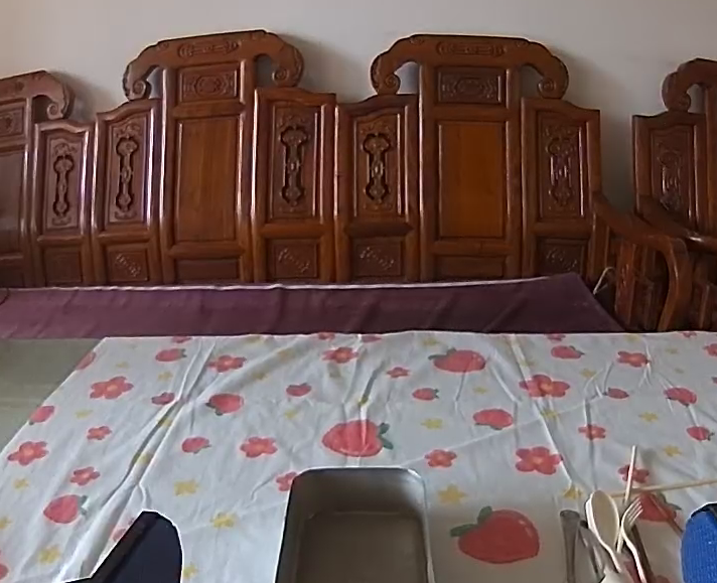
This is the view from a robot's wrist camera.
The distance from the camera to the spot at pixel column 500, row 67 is 154.2 centimetres.
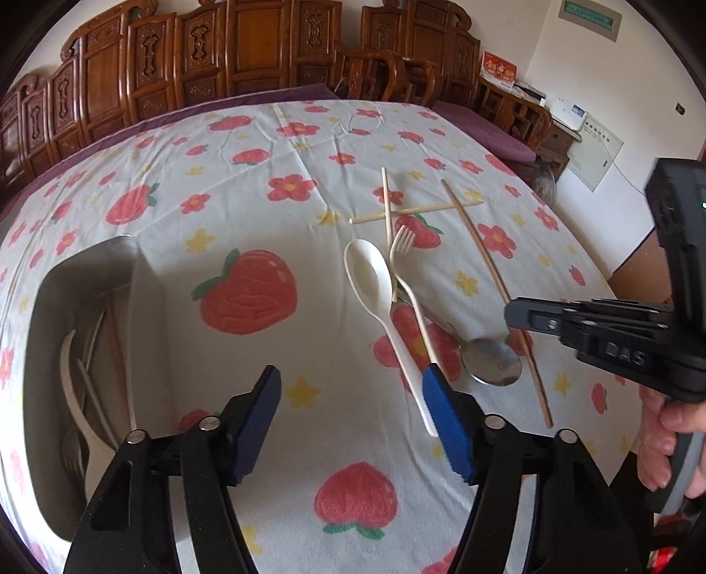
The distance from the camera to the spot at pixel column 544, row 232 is 32.2 centimetres.
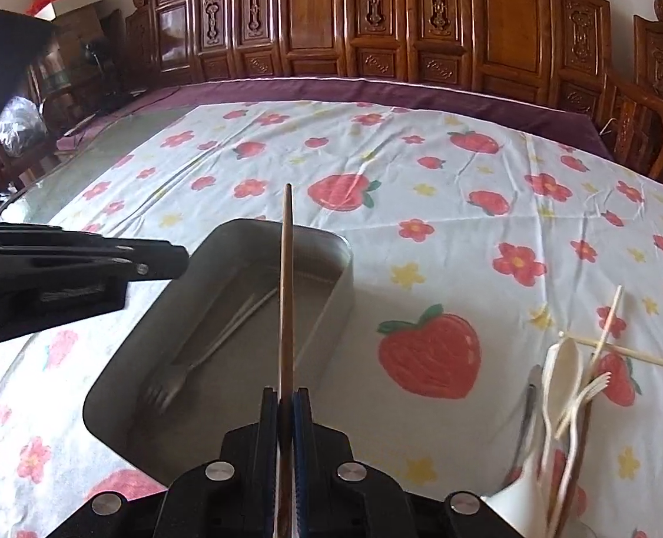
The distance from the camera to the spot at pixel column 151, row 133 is 67.4 centimetres.
